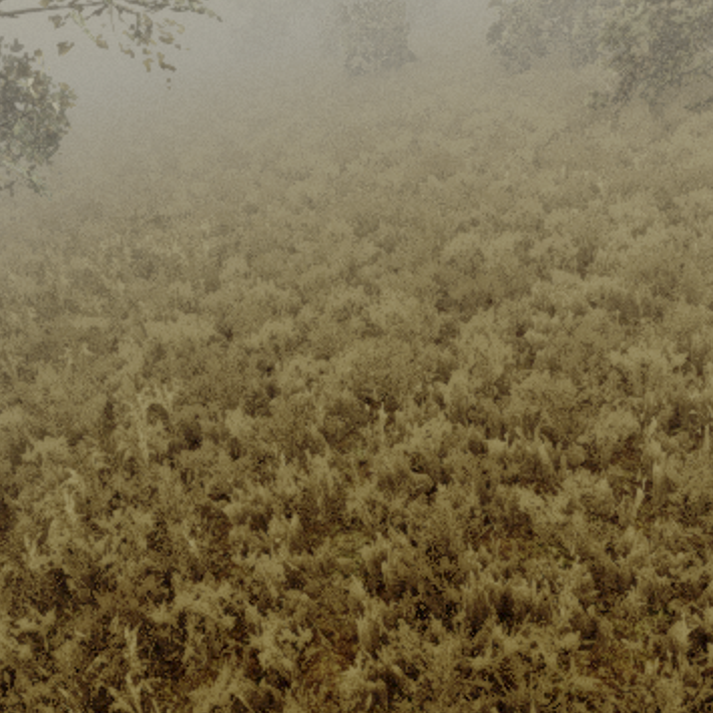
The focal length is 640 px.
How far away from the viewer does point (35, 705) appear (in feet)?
12.7

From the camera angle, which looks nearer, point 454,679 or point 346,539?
point 454,679

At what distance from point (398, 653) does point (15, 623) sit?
101 inches

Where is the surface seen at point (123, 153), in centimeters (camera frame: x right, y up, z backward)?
(-832, 722, -2184)

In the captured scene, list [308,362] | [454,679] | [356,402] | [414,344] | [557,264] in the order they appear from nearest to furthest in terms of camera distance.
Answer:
1. [454,679]
2. [356,402]
3. [414,344]
4. [308,362]
5. [557,264]

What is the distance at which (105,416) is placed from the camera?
7225 millimetres

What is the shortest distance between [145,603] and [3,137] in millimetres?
11466

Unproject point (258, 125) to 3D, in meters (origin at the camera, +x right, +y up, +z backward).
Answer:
(-3.14, 7.20, -19.66)

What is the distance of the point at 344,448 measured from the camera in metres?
6.11

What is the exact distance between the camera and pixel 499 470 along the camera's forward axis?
524 cm

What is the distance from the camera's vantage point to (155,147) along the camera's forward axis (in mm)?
21114

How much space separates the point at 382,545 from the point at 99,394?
4.09 meters

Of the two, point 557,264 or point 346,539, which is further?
point 557,264

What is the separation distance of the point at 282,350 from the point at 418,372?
5.64 ft

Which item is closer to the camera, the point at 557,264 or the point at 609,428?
the point at 609,428

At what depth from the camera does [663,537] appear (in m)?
4.62

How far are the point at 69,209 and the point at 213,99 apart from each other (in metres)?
16.4

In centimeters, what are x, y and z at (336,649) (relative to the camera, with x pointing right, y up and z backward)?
(-16, -194, -430)

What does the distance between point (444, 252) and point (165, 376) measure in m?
3.88

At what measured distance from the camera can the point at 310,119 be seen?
20.6m

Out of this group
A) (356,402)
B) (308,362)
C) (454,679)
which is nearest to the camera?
(454,679)

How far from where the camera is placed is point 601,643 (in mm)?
4058

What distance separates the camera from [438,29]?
3458cm
